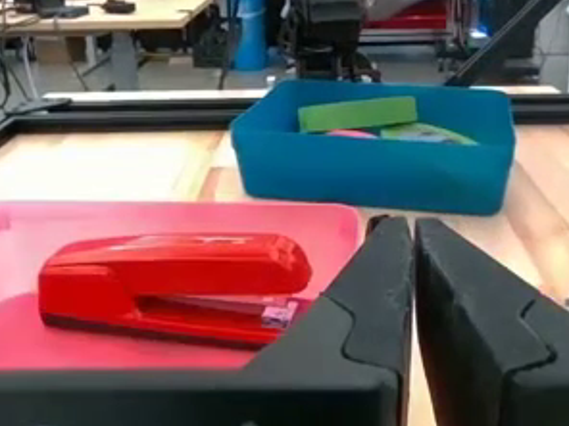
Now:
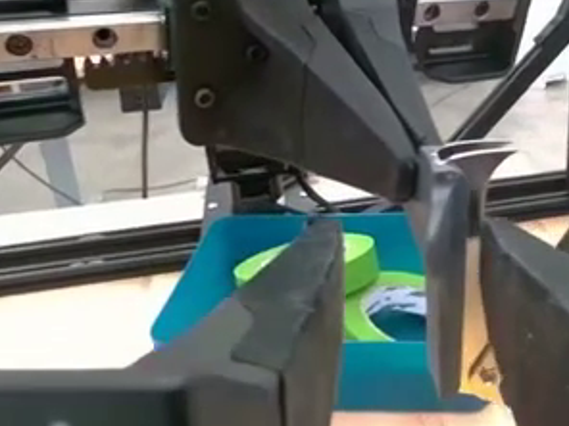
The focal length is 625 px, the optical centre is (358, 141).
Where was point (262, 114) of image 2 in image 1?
moved
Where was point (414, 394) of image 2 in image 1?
[436, 193]
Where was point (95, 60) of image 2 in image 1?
moved
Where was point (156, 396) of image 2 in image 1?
on the gripper
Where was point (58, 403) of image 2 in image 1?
on the gripper
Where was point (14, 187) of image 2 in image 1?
hidden
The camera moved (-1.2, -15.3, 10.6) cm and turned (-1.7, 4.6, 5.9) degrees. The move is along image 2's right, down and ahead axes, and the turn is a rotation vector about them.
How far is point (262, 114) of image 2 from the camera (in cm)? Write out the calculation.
In image 1: it moved, so can't triangulate
Depth ≈ 14.7 cm
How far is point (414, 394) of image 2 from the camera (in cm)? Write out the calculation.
In image 1: (436, 193)
Lens distortion: small
With the camera's turn undone = (436, 193) rotated by (1.7, -4.6, -5.9) degrees = (389, 168)
Shift in y = 168 - 394 = -226 px
Pixels from centre = 168 - 141 = 27 px
Depth = (focal length * move down - pixels from centre * move ahead) / shift = (625 * (-15.3) - 27 * 10.6) / (-226) = (-9562.5 - 286.2) / (-226) = -9848.7 / (-226) = 43.6 cm
